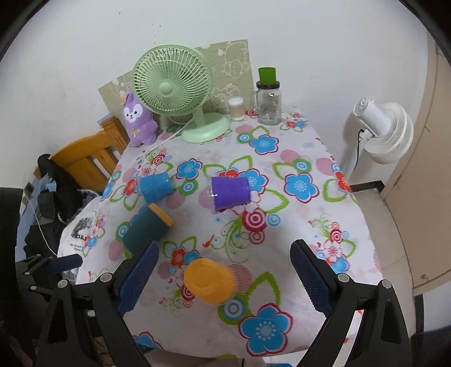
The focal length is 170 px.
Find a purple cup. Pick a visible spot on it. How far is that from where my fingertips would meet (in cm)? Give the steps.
Where the fingertips would meet: pixel (225, 240), depth ~ 12.9 cm
Purple cup: pixel (231, 192), depth ~ 33.1 cm
Forward = object depth - fingertip depth = 33.1 - 12.9 = 20.2 cm
Right of the fingertips ~ 1.3 cm
Down from the fingertips ~ -3.8 cm
Distance = sqrt(forward**2 + right**2 + down**2) = sqrt(20.2**2 + 1.3**2 + (-3.8)**2) = 20.6 cm
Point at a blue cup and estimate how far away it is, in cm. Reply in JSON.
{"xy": [155, 187], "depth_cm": 39.0}
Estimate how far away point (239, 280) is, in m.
0.28
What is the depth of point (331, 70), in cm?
46.8
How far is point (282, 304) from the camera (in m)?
0.24
